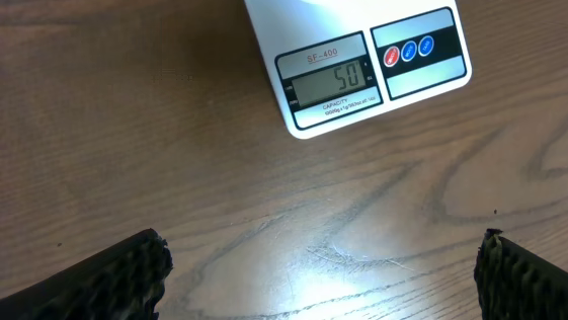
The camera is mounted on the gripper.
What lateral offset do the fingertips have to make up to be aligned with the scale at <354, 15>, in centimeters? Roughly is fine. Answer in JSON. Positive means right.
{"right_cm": 2}
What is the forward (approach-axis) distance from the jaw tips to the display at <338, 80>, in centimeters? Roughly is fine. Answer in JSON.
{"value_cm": 16}
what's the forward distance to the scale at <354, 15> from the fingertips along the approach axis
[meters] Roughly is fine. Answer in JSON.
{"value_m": 0.18}
